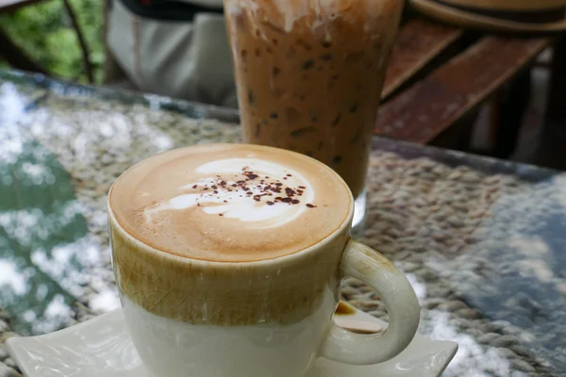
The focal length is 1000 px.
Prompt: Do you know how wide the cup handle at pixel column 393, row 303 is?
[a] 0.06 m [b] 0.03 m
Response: b

